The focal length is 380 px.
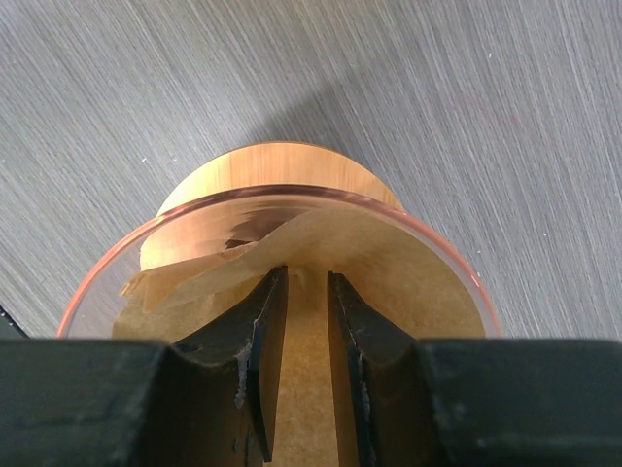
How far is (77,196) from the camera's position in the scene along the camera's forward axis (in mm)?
289

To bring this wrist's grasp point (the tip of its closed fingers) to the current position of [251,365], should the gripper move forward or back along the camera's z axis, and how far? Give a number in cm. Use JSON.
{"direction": "back", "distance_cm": 8.2}

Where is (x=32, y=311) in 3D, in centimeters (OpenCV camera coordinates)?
(-23.6, 6.6, 31.7)

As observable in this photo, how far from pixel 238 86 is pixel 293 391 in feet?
0.69

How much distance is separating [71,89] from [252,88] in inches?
5.00

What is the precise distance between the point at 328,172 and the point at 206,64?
0.17 m

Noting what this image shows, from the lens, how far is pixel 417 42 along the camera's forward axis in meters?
0.27

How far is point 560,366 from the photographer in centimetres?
3.3

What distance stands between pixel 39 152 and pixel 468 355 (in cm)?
33.3

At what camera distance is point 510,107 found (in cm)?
28.7

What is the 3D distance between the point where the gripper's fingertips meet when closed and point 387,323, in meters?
0.06

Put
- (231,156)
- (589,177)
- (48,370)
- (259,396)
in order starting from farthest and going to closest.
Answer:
(589,177), (231,156), (259,396), (48,370)

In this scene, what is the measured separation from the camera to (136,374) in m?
0.03

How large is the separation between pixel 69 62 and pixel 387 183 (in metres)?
0.24

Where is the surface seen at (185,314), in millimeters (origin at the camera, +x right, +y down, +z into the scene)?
(-44, 28, 132)

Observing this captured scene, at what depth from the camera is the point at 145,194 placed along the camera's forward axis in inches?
11.49

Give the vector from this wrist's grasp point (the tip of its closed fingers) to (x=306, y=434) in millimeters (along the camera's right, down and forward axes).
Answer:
(0, 61, 0)

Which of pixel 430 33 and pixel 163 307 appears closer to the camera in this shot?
pixel 163 307

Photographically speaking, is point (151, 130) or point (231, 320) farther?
point (151, 130)

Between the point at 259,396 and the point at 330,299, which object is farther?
the point at 330,299

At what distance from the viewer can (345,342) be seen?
81 millimetres

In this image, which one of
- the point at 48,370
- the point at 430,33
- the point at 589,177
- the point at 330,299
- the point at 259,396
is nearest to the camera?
the point at 48,370

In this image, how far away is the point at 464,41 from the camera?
27.0 cm

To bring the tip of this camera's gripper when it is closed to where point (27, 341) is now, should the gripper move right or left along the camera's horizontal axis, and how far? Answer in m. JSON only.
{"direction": "left", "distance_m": 0.023}

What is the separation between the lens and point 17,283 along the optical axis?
1.013ft

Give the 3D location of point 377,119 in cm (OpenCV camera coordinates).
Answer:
(4.9, -8.5, 28.4)

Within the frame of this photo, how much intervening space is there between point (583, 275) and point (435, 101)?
21.0 cm
